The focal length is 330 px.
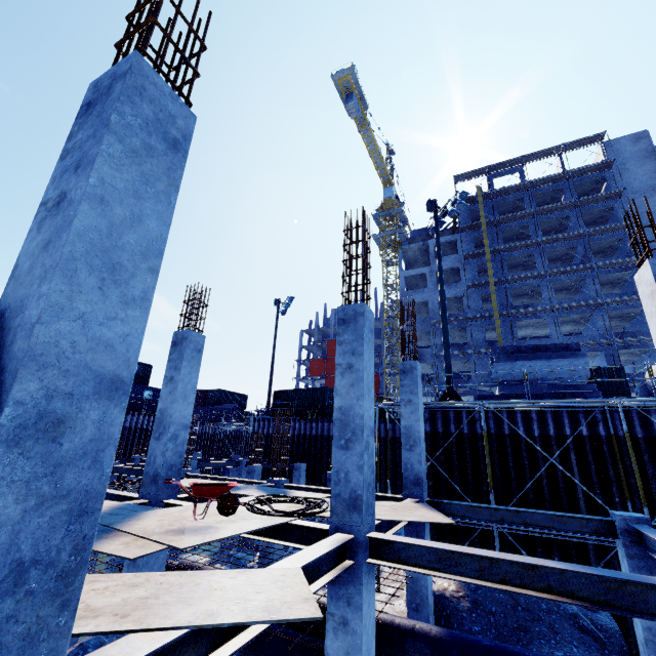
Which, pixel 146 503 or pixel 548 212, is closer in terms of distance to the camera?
pixel 146 503

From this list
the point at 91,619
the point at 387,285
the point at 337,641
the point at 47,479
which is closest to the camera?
the point at 47,479

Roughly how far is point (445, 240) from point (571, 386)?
103 feet

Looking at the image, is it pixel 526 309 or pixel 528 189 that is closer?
pixel 526 309

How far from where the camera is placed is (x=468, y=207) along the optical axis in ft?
141

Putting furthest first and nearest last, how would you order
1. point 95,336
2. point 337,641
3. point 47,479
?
point 337,641
point 95,336
point 47,479

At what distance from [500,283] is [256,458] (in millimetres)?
32949

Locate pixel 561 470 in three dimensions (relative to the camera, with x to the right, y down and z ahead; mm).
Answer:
(8381, 5139, 11789)

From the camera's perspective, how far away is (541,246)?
35.7m

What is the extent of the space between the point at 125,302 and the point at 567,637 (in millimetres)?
13462

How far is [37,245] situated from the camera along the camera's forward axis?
211 cm

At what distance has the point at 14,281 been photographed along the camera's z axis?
208 centimetres

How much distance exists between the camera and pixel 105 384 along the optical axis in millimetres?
2031

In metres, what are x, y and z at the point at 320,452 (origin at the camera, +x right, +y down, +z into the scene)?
(-0.57, 9.31, 24.52)

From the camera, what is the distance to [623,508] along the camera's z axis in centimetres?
1081

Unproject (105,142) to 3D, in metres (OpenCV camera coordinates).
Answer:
(-1.50, -1.24, 2.21)

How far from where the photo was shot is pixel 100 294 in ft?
6.79

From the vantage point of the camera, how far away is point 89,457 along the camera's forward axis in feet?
6.27

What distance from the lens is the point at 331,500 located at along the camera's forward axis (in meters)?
5.71

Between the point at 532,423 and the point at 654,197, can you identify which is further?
the point at 654,197

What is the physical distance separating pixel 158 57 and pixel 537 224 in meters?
42.6

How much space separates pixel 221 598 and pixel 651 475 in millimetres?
14108

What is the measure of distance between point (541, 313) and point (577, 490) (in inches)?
1125
